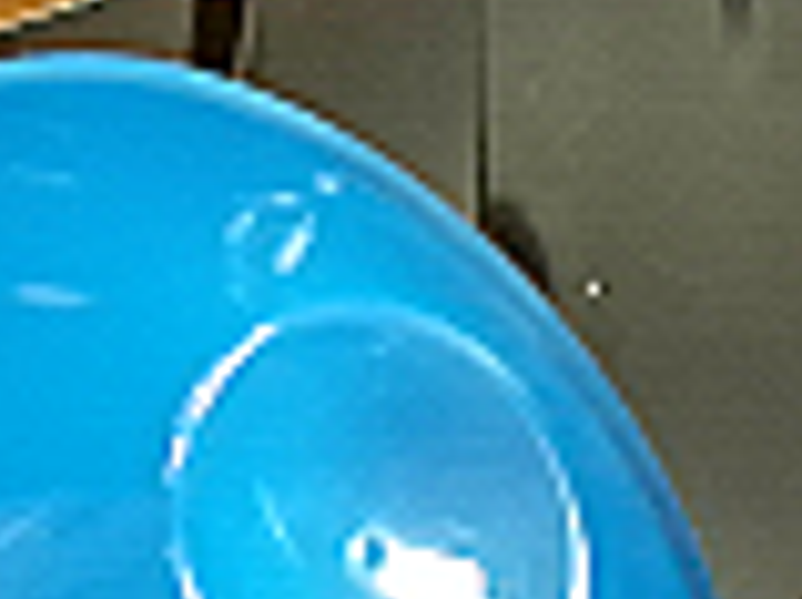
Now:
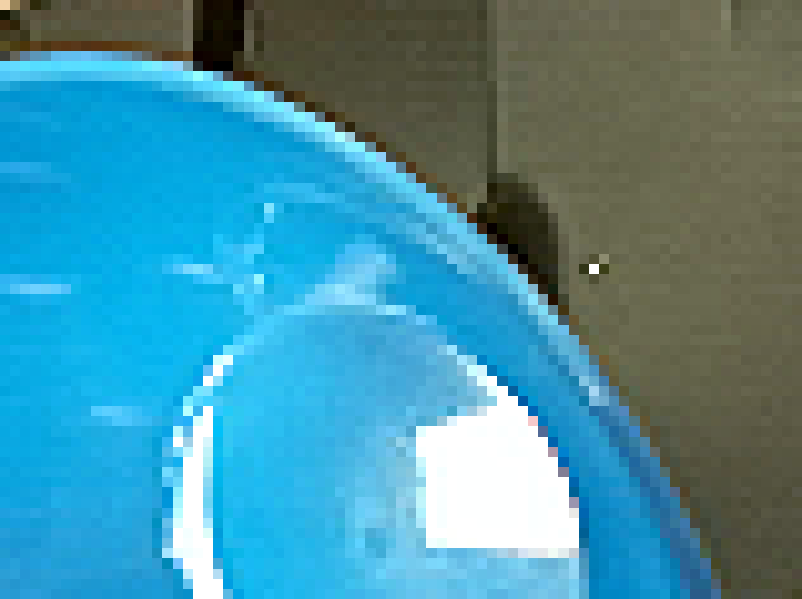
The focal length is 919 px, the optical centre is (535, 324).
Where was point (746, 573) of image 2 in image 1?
out of view
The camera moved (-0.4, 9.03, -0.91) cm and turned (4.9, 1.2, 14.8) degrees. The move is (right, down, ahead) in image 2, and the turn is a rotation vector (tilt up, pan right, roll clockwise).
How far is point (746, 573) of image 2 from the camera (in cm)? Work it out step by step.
In image 1: out of view, so can't triangulate
Estimated depth: about 37.1 cm
